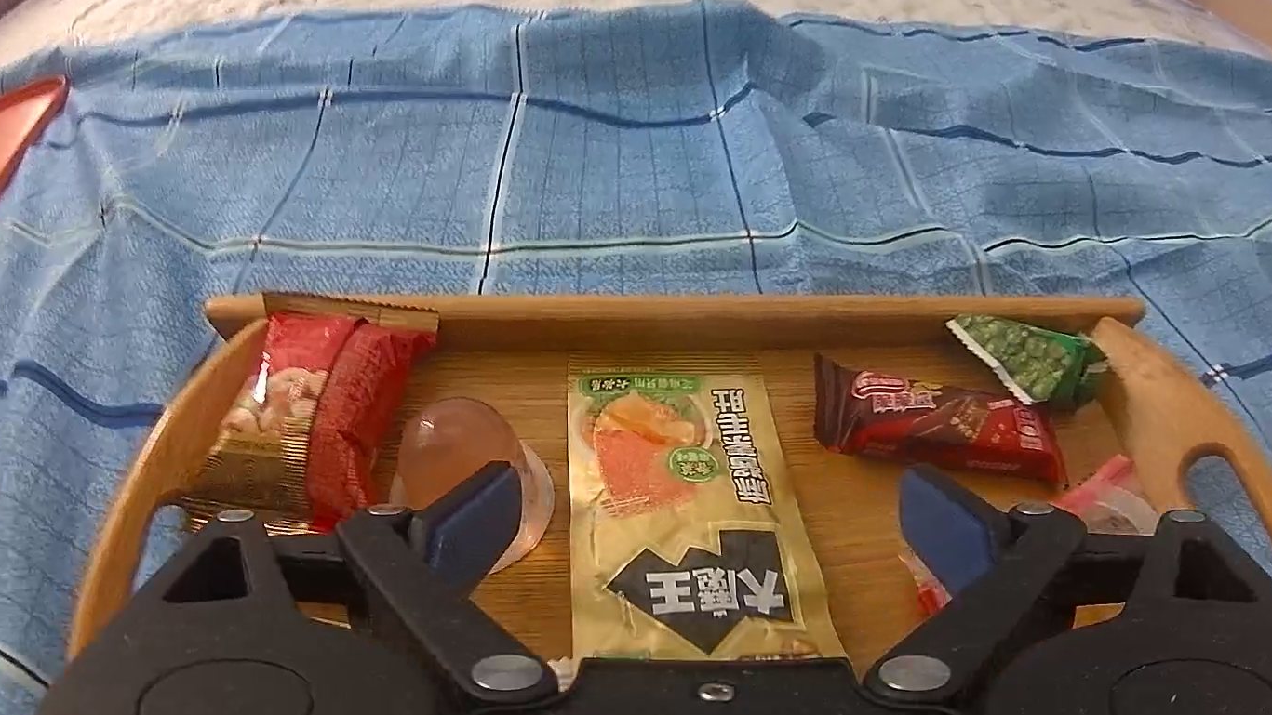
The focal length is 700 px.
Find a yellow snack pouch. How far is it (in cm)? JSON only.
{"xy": [686, 508], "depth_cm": 18.3}
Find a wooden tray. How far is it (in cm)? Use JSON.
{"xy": [673, 309], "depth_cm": 23.0}
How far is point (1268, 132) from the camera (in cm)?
52.1
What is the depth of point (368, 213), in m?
0.277
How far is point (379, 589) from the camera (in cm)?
7.2
